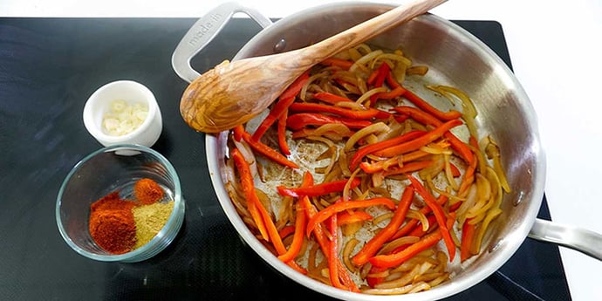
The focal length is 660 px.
Before I do anything, I need to know how wide the small white ceramic bowl at pixel <131, 99> is. Give it in metres.
Answer:
0.070 m.
How far does the camera sit from the small white ceramic bowl at pixel <131, 99>, in metres?
Answer:
0.603 m.
Find the real distance, not the image one, between the sauteed vegetable at pixel <367, 174> and the sliced garlic at pixel <123, 118>. Give it in metres.
Answer:
0.225 m.
